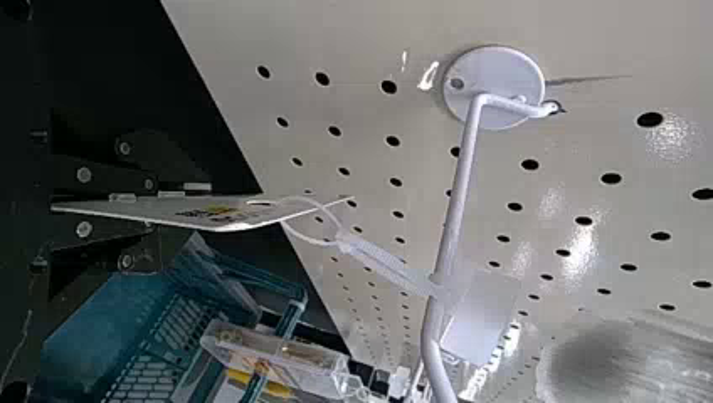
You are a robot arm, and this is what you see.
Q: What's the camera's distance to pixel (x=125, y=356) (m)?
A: Approx. 0.487 meters
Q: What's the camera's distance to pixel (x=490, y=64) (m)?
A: Approx. 0.117 meters
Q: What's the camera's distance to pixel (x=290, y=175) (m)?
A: Approx. 0.220 meters
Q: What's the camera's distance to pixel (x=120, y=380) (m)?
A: Approx. 0.480 meters
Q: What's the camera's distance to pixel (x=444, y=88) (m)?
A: Approx. 0.130 meters
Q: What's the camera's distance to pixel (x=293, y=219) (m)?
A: Approx. 0.267 meters
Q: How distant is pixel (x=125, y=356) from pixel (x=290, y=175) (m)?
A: Approx. 0.444 meters
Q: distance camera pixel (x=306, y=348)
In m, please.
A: Approx. 0.234 meters
